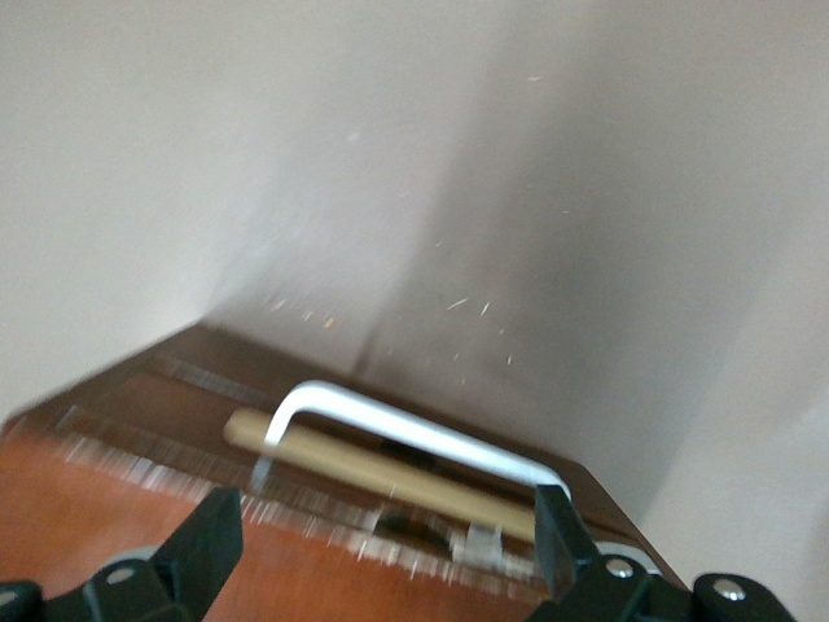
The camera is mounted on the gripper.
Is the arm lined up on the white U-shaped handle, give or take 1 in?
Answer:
nope
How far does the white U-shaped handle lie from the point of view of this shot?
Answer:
around 9.5 in
